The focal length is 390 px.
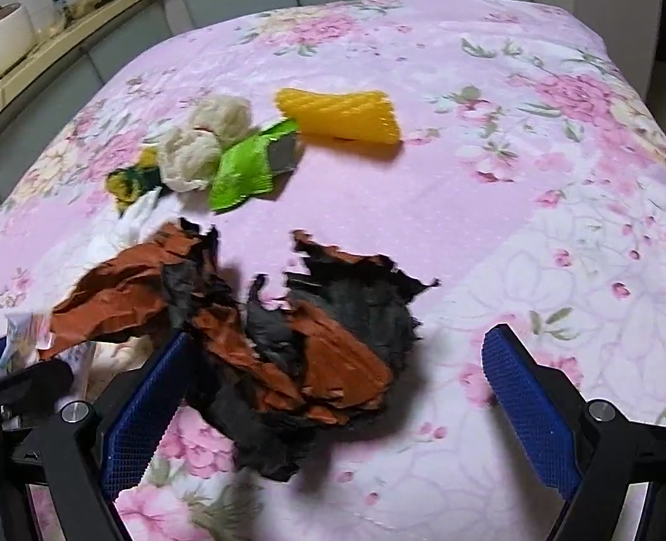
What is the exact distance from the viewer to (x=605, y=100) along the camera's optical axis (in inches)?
8.50

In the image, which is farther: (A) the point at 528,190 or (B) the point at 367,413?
(A) the point at 528,190

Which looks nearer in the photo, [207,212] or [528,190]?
[528,190]

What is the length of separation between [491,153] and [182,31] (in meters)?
1.251

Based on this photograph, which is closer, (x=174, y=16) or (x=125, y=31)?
(x=125, y=31)

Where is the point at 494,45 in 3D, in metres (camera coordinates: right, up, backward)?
(0.151, 0.206, -0.295)

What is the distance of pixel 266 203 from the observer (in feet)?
0.755

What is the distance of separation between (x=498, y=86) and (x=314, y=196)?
169mm

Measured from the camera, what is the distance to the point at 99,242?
0.208m

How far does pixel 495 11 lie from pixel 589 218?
34.2cm

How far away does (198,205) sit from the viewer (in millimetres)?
244

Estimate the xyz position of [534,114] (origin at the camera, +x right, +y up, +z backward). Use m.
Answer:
(0.137, 0.103, -0.223)

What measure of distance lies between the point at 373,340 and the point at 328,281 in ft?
0.079

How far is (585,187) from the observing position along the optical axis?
179mm

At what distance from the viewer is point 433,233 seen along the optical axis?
18.8 cm

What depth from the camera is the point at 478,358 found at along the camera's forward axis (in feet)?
0.474

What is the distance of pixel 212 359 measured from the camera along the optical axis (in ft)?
0.374
